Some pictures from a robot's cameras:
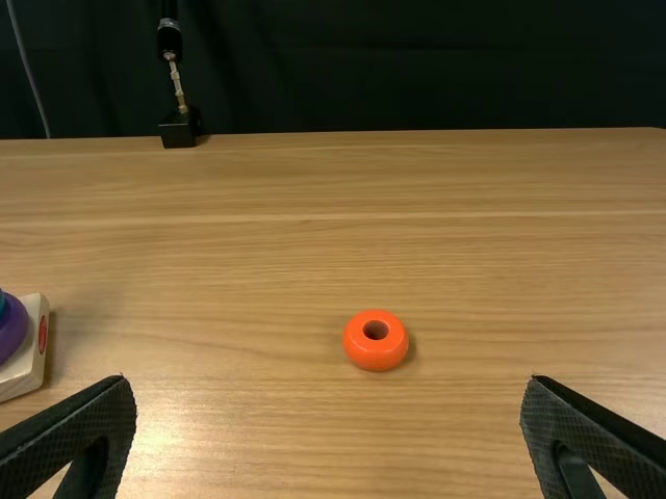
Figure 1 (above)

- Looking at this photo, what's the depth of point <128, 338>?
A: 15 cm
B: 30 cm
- B: 30 cm
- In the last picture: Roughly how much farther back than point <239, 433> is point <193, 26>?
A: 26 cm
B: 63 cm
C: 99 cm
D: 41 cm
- D: 41 cm
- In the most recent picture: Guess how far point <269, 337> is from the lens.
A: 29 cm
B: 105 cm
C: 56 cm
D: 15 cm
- A: 29 cm
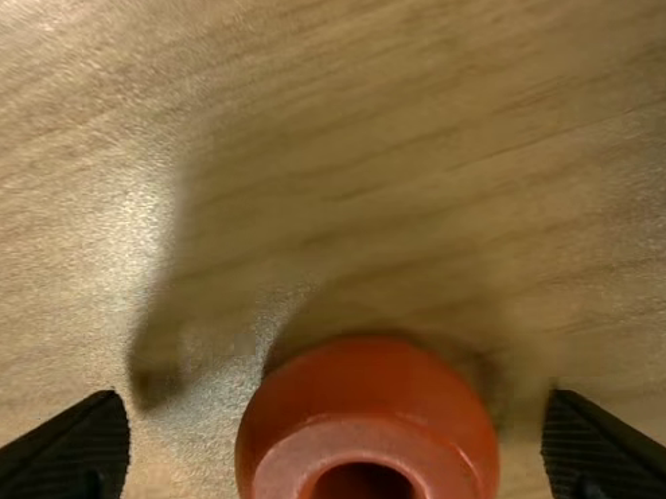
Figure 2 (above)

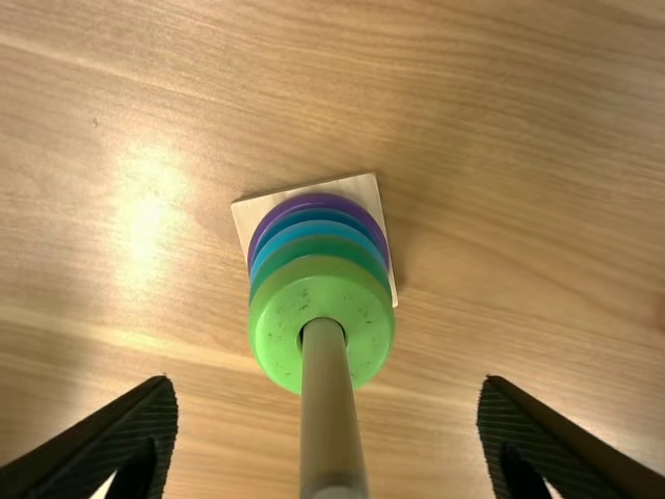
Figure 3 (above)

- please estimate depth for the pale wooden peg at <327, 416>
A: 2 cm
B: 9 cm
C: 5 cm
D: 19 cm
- B: 9 cm
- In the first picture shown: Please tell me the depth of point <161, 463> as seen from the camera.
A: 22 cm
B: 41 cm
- A: 22 cm
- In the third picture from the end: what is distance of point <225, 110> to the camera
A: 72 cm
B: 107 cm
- A: 72 cm
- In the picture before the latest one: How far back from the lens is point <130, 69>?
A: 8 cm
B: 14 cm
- A: 8 cm
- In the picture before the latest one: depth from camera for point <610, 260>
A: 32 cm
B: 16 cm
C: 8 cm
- C: 8 cm
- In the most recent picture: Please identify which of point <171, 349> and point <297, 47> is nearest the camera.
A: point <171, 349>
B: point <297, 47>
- B: point <297, 47>
